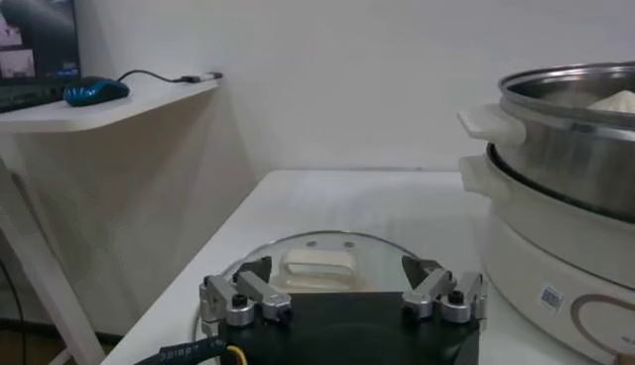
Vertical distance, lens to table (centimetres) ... 29
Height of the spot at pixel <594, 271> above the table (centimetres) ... 9
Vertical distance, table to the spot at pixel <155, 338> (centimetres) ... 0
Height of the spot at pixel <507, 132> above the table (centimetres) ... 19
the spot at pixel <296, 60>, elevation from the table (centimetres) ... 23
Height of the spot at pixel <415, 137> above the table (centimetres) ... 7
